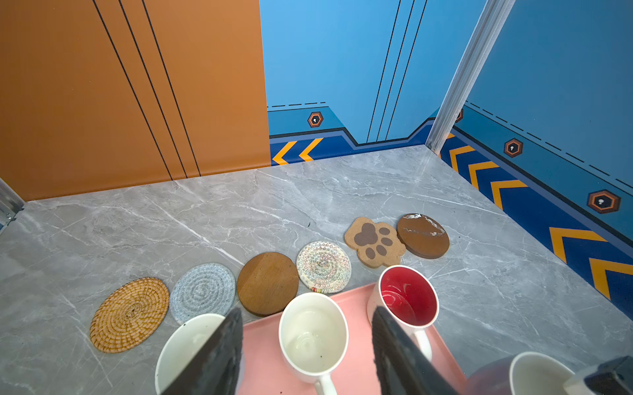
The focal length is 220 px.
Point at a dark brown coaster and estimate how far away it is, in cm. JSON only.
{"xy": [269, 276], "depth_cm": 40.3}
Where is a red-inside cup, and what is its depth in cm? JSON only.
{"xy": [407, 292], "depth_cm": 36.6}
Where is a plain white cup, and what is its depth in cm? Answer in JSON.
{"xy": [185, 342], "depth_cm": 25.9}
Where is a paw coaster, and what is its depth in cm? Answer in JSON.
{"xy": [370, 237], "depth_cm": 48.1}
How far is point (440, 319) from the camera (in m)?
0.375
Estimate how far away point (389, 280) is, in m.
0.359
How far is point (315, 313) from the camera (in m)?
0.304
